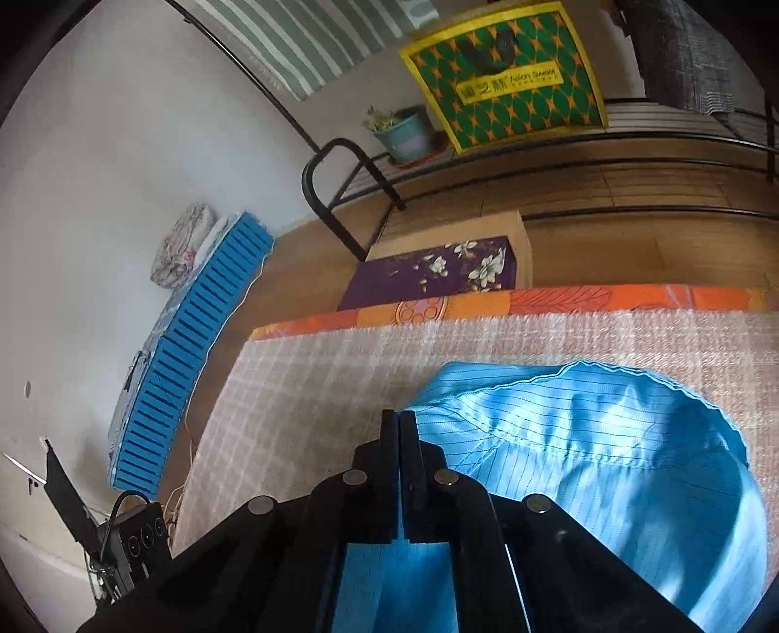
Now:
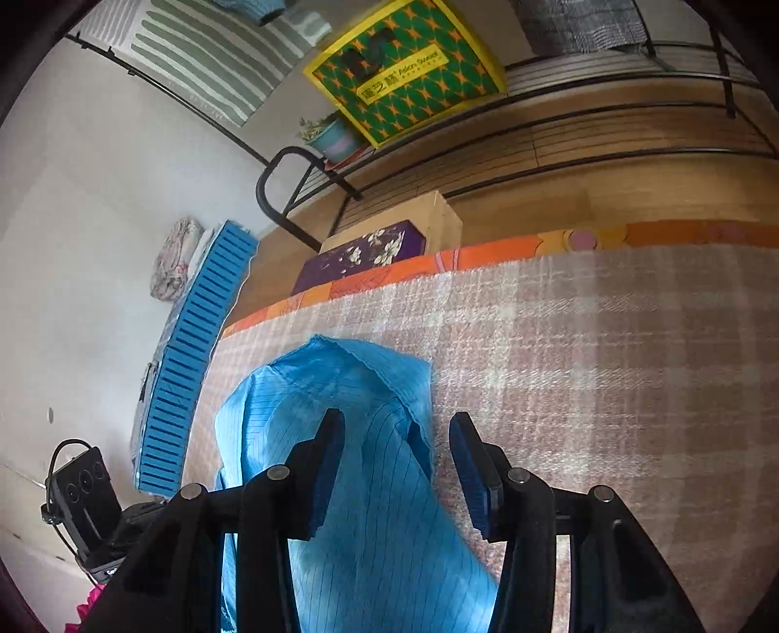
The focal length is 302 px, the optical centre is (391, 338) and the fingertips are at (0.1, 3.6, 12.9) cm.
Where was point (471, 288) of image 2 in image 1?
[715, 331]
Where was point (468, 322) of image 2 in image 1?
[722, 365]
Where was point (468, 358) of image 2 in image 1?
[729, 401]
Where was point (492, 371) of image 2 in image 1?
[747, 413]
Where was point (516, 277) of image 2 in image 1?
[745, 327]
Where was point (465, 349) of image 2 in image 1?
[726, 393]
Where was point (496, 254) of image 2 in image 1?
[724, 301]
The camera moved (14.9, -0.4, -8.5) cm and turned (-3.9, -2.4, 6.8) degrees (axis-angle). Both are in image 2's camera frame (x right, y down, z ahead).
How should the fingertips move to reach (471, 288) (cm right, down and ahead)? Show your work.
In image 1: (715, 331)
Lens distortion: too large to triangulate
Estimated depth ~ 17.1 cm
Right of the camera ~ 4.7 cm
Down from the camera ~ -2.9 cm
Offset = (right, down, depth) - fingertips = (4.7, -2.9, 17.1) - (0.1, 3.6, 12.9) = (4.6, -6.5, 4.2) cm
Between the fingers? no
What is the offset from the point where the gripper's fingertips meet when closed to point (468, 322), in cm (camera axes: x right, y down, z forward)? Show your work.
In image 1: (722, 365)
Lens distortion: too large to triangulate
Estimated depth ~ 16.3 cm
Right of the camera = (x - centre x) * depth / focal length = (468 - 391) * 16.3 / 302 = 4.2 cm
Down from the camera = (y - centre y) * depth / focal length = (322 - 338) * 16.3 / 302 = -0.9 cm
Offset = (right, down, depth) - fingertips = (4.2, -0.9, 16.3) - (0.1, 3.6, 12.9) = (4.1, -4.5, 3.4) cm
Between the fingers? no
